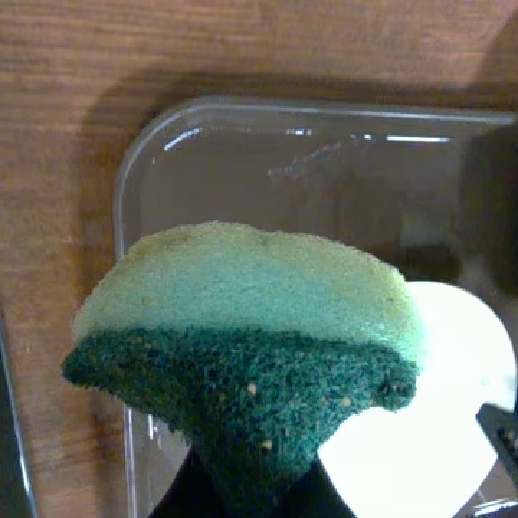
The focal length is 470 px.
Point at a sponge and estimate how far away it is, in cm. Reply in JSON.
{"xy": [245, 324], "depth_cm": 7.2}
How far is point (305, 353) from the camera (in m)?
0.07
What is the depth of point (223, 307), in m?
0.07
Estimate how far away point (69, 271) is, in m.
0.21
